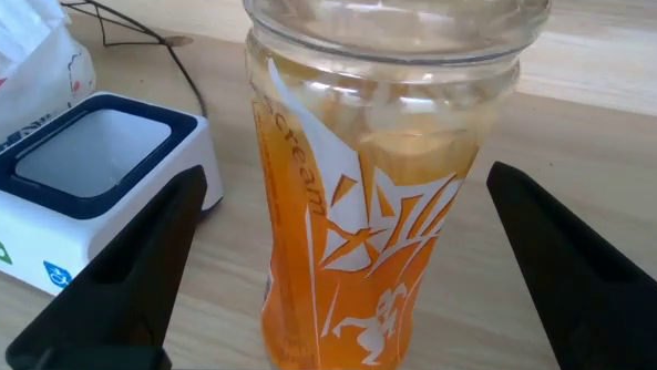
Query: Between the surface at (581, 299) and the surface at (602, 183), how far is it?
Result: Straight line: 27.0 centimeters.
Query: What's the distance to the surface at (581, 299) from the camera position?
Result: Roughly 8.0 centimeters.
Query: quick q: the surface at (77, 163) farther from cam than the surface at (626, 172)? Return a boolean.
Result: False
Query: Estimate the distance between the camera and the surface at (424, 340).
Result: Close to 19.2 centimeters.
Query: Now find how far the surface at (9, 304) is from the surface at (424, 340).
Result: Around 23.2 centimeters.
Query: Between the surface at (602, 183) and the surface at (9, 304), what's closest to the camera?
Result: The surface at (9, 304) is nearer.
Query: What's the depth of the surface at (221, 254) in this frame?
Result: Depth: 22.2 centimeters.
